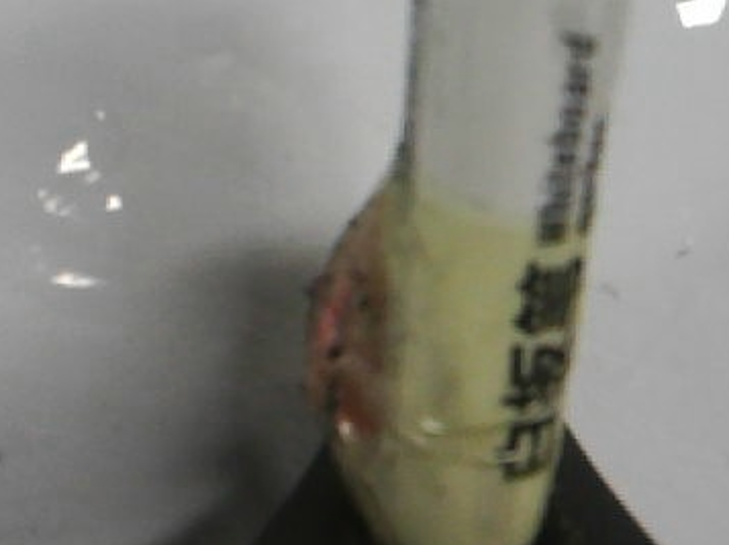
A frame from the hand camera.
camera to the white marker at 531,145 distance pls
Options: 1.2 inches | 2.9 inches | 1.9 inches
2.9 inches
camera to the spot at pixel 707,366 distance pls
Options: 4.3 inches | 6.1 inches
6.1 inches
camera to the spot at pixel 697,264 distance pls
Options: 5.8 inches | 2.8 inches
5.8 inches
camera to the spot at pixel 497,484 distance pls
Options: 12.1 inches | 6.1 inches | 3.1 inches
3.1 inches
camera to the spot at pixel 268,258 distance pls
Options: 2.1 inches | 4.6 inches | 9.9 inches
4.6 inches
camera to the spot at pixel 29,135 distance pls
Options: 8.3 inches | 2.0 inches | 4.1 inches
4.1 inches
